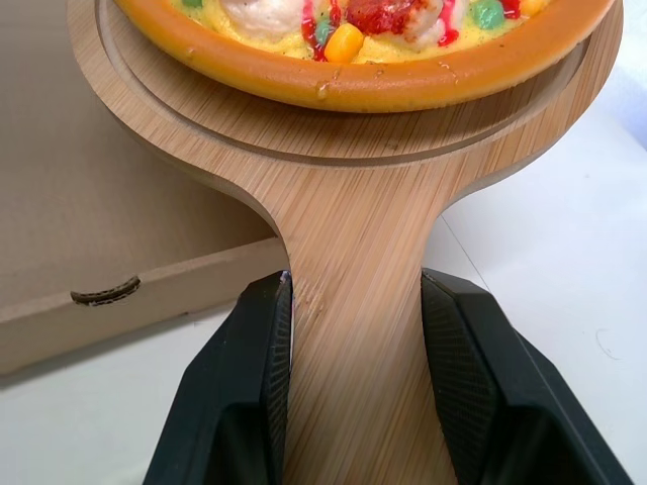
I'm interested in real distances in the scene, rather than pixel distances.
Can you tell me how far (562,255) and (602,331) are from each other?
5.7cm

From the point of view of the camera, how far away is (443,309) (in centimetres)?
7.8

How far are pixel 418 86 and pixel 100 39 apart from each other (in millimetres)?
106

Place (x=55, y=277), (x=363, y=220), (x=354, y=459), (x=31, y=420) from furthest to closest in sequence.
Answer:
1. (x=55, y=277)
2. (x=31, y=420)
3. (x=363, y=220)
4. (x=354, y=459)

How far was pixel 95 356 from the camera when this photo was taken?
5.44 inches

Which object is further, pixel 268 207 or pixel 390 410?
pixel 268 207

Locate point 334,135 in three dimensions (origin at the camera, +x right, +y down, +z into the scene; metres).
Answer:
(0.002, -0.030, 0.108)

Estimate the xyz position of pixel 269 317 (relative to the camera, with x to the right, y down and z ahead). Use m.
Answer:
(-0.010, 0.013, 0.072)

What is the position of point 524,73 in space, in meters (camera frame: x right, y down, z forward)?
(0.051, -0.044, 0.100)

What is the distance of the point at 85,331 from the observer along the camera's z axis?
131 millimetres

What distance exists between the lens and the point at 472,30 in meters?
0.108

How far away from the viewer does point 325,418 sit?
0.261 feet

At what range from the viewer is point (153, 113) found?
118 millimetres

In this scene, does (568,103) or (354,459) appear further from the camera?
(568,103)

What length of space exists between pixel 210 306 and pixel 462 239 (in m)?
0.160

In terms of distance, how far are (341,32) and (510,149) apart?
0.190 ft

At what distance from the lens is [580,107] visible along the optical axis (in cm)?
12.2

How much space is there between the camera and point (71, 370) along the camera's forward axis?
0.437 ft

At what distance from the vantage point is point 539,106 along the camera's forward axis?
11.7 centimetres

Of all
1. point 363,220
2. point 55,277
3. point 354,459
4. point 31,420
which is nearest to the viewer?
point 354,459

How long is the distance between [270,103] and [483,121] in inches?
2.41

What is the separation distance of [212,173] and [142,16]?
50 millimetres

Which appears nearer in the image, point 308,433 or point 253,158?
point 308,433
